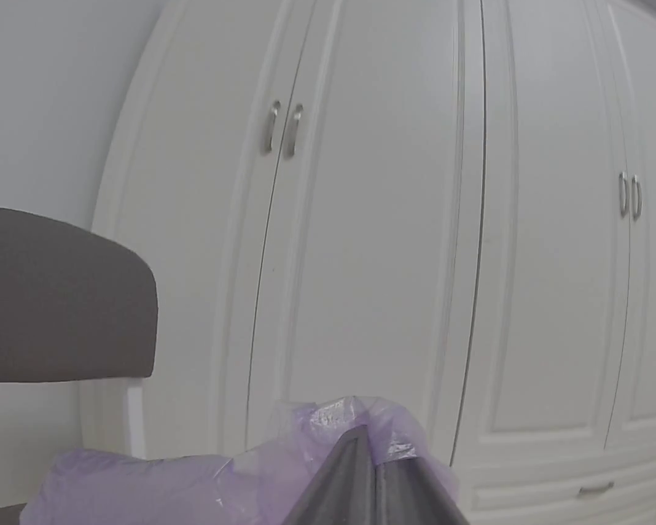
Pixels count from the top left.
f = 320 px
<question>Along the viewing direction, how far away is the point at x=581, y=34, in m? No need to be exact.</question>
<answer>0.58 m</answer>
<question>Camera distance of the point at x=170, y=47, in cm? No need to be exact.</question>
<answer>64 cm</answer>
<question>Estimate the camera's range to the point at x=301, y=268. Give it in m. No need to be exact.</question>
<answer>0.57 m</answer>
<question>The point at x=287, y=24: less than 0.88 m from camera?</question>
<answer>yes</answer>
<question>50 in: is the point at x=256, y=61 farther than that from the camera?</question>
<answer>no</answer>
